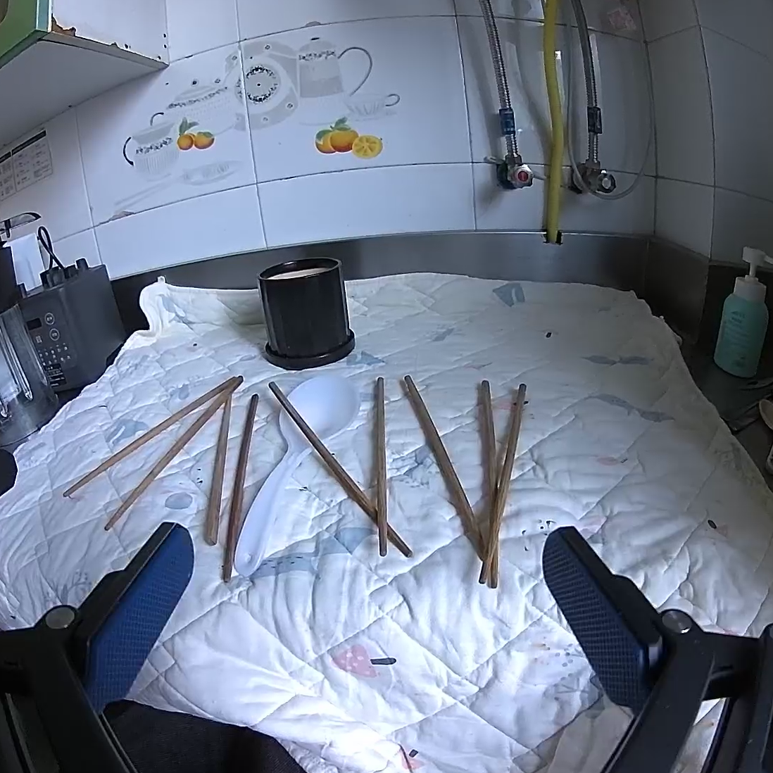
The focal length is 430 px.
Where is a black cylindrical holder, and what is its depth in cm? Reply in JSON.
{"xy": [301, 294], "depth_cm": 46.9}
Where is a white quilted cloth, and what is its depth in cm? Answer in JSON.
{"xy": [431, 698], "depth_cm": 20.9}
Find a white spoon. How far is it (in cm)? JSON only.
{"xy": [325, 402], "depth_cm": 40.9}
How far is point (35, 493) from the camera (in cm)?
33.6
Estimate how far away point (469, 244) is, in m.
0.61
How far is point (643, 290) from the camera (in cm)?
62.0
